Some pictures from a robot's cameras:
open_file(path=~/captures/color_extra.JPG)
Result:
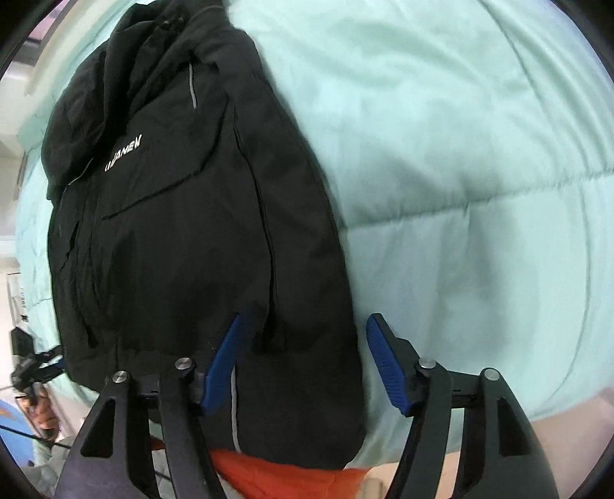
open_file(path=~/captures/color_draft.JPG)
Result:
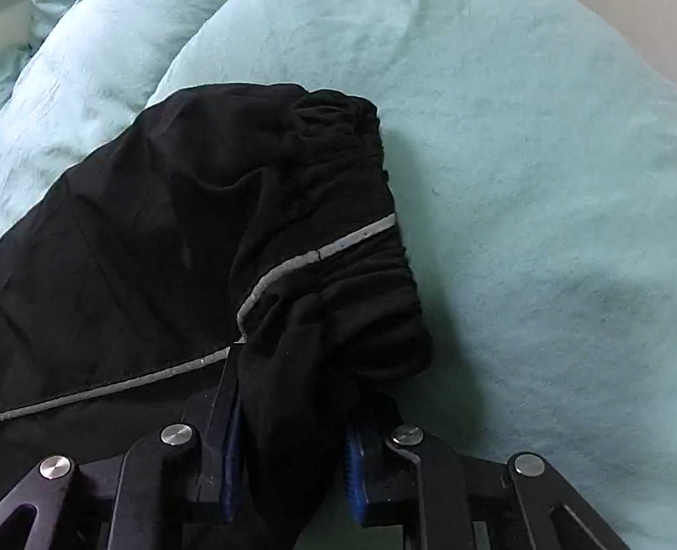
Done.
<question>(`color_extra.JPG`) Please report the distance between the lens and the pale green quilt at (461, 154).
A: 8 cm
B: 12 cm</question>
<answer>B: 12 cm</answer>
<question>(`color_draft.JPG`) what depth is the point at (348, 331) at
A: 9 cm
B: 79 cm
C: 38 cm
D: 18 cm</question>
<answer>A: 9 cm</answer>
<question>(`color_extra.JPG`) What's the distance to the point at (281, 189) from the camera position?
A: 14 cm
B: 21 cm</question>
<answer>A: 14 cm</answer>
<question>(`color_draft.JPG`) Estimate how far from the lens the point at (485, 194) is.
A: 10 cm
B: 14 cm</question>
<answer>A: 10 cm</answer>
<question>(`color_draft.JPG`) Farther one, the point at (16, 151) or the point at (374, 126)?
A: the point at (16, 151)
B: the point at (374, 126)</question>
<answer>A: the point at (16, 151)</answer>
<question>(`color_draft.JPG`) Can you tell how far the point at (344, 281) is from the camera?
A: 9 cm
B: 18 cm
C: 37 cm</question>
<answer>A: 9 cm</answer>
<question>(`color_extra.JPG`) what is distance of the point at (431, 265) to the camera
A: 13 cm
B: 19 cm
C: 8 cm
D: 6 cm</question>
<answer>A: 13 cm</answer>
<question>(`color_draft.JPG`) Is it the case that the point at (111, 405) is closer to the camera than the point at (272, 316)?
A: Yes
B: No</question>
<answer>B: No</answer>
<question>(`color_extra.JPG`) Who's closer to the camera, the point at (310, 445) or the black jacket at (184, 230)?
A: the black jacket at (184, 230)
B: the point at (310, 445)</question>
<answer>B: the point at (310, 445)</answer>
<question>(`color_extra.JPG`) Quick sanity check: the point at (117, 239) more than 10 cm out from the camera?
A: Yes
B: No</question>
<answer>A: Yes</answer>
